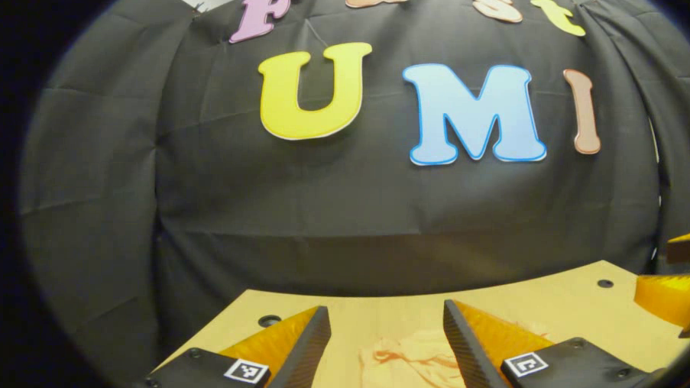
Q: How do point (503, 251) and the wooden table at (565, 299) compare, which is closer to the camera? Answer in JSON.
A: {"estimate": "wooden table at (565, 299)"}
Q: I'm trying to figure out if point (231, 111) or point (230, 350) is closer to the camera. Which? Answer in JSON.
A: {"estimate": "point (230, 350)"}
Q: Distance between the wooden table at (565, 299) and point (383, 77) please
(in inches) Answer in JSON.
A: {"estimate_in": 33.5}
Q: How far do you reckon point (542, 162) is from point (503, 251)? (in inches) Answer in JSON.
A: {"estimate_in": 12.3}
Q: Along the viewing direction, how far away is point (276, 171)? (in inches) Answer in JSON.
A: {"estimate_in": 27.1}
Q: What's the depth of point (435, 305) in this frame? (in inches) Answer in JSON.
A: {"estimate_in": 20.3}
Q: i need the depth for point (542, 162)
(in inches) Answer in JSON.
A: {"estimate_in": 20.3}
